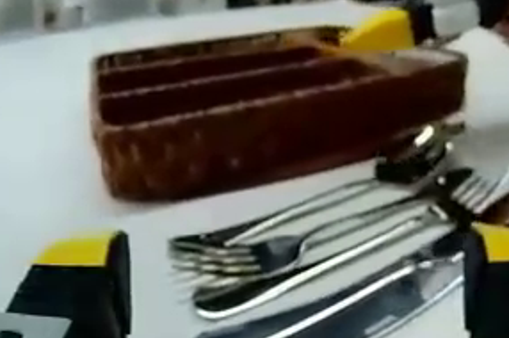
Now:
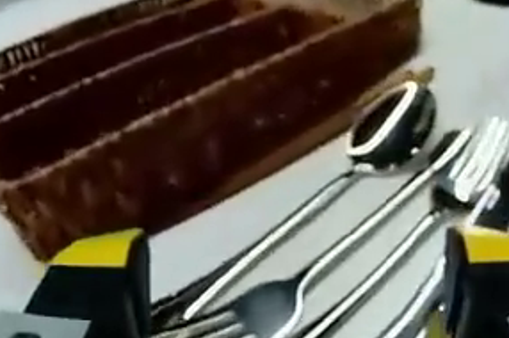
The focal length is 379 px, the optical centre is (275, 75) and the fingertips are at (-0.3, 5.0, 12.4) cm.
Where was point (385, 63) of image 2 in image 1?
[425, 112]
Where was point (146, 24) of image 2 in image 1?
[236, 55]
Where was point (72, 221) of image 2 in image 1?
[150, 171]
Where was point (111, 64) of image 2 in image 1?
[202, 76]
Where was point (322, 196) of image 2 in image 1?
[344, 191]
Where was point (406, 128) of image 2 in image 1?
[422, 154]
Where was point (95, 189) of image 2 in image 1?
[175, 150]
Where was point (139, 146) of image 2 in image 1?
[214, 127]
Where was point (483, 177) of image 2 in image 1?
[481, 201]
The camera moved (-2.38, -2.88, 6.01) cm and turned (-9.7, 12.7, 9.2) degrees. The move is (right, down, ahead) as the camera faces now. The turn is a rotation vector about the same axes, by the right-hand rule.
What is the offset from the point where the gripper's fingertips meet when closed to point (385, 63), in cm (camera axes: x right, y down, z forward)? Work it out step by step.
In image 1: (425, 112)
Lens distortion: too large to triangulate
Estimated depth ~ 28.3 cm
Right of the camera ~ 8.5 cm
Down from the camera ~ -1.0 cm
Offset = (right, down, depth) - fingertips = (8.5, -1.0, 28.3) - (-0.3, 5.0, 12.4) = (8.8, -6.0, 15.9) cm
Between the fingers? no
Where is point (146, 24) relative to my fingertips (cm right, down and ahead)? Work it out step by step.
In image 1: (236, 55)
Lens distortion: too large to triangulate
Estimated depth ~ 32.4 cm
Right of the camera ~ -11.5 cm
Down from the camera ~ -4.6 cm
Offset = (right, down, depth) - fingertips = (-11.5, -4.6, 32.4) - (-0.3, 5.0, 12.4) = (-11.2, -9.6, 20.0) cm
Between the fingers? no
